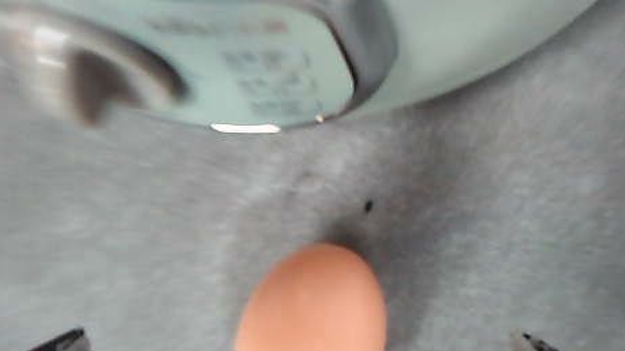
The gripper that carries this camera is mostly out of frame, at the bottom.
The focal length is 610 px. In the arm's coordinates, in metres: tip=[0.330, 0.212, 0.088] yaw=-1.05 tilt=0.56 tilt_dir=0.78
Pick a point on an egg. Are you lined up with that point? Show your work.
Egg: pixel (309, 342)
Going straight down, the gripper lands at: (332, 344)
Gap right in the image: about -0.006 m
Gap up in the image: about 0.001 m
Image right, in the arm's axes = (cos(yaw), sin(yaw)) = (cos(-1.05), sin(-1.05)) = (0.498, -0.867)
Image up, in the arm's axes = (-sin(yaw), cos(yaw)) = (0.867, 0.498)
Move = gap right * image right + gap up * image up = -0.006 * (0.498, -0.867) + 0.001 * (0.867, 0.498) = (-0.002, 0.006) m
New position = tip + move = (0.330, 0.212) + (-0.002, 0.006) = (0.328, 0.218) m
Length of the move = sqrt((-0.002)^2 + 0.006^2) = 0.006 m
Lined up (within 0.02 m)? 0.006 < 0.02, so yes
